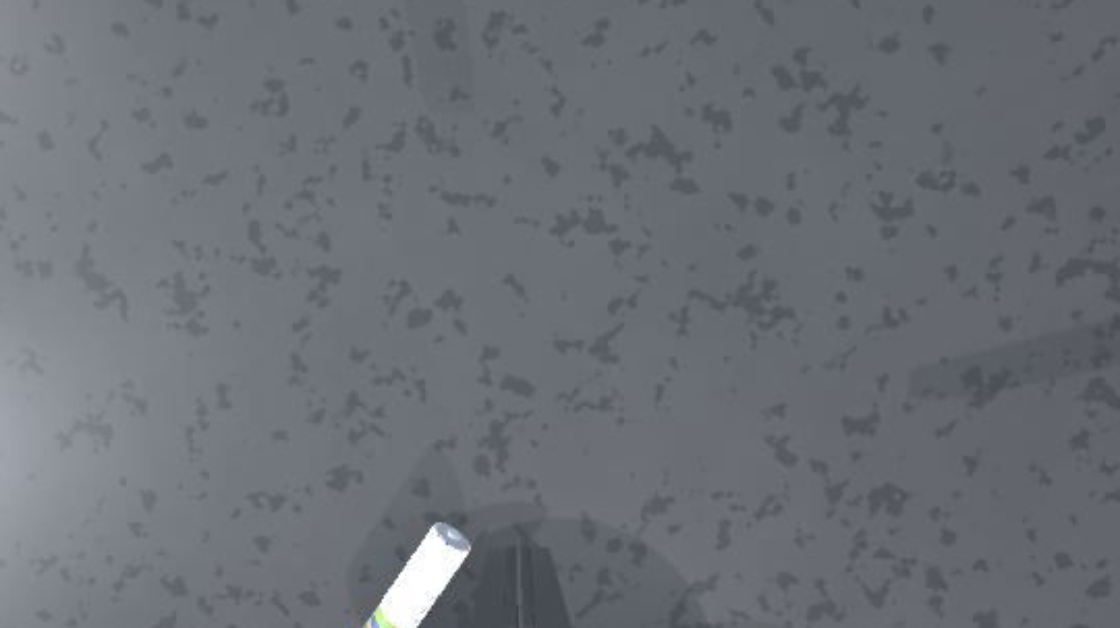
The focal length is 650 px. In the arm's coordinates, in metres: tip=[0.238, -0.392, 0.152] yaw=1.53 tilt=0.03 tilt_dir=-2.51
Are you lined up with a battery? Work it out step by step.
Battery: at (409, 597)
Where the gripper would land: (519, 484)
Gap right in the image ≈ -0.036 m
Gap up in the image ≈ -0.032 m
Image right, in the arm's axes = (cos(yaw), sin(yaw)) = (cos(1.53), sin(1.53)) = (0.041, 0.999)
Image up, in the arm's axes = (-sin(yaw), cos(yaw)) = (-0.999, 0.041)
Move = gap right · image right + gap up · image up = -0.036 · (0.041, 0.999) + (-0.032) · (-0.999, 0.041) = (0.030, -0.037) m
Target = tip + move = (0.238, -0.392) + (0.030, -0.037) = (0.268, -0.429) m
Length of the move = √(0.030² + (-0.037)²) = 0.048 m
Lined up (within 0.02 m)? 0.048 ≥ 0.02, so no
